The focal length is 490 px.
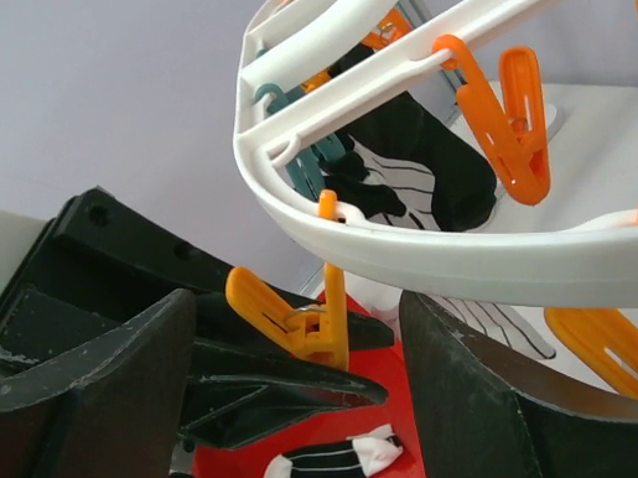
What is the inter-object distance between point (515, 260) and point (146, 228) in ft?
0.43

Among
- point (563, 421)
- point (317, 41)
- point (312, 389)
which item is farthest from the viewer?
point (317, 41)

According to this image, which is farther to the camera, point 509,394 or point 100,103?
point 100,103

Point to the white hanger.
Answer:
(471, 258)

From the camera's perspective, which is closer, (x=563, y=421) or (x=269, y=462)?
(x=563, y=421)

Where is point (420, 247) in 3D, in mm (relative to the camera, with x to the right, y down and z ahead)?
(24, 2, 113)

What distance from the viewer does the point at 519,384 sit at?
0.08 metres

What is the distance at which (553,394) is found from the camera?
0.245ft

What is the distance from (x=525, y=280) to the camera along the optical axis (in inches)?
4.19

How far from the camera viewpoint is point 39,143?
630 millimetres

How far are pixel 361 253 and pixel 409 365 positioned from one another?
0.04 m

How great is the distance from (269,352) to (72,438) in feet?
0.31

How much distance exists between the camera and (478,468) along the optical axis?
0.275ft

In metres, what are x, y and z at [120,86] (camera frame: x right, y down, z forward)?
(-0.268, -0.207, 0.650)

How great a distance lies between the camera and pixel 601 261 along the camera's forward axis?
0.10m

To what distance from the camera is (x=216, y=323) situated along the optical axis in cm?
17.6

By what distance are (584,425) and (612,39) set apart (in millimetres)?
657

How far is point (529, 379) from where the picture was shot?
0.08m
